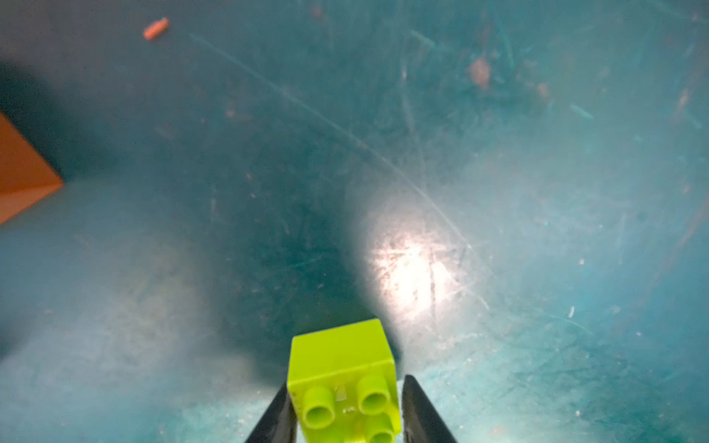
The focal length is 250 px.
Quick one: gripper-relative move to the lime green brick at (341, 368), all three components (m)? Tell me briefly. Answer: 0.003 m left, 0.022 m up and 0.014 m back, relative to the hand.
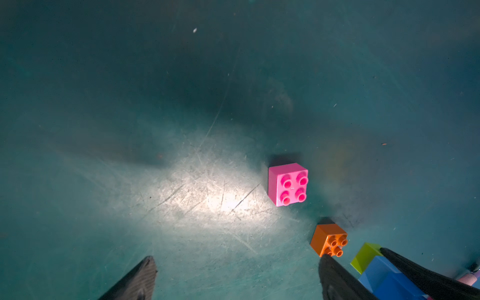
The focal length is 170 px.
Quick one: gripper-relative move to the pink lego brick at (287, 176), all three components (m)? Tell me briefly. Answer: 0.045 m right, 0.004 m up and 0.066 m forward, relative to the hand.
